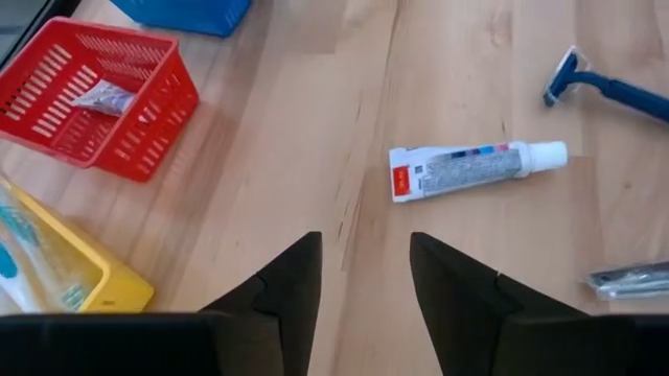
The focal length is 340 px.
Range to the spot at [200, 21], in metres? 0.307
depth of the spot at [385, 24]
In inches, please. 11.3
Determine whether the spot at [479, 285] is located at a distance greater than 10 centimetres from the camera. no
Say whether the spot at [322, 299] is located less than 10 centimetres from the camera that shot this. no
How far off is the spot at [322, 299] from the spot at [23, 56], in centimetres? 32.1
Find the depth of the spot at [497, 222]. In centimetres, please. 20.2
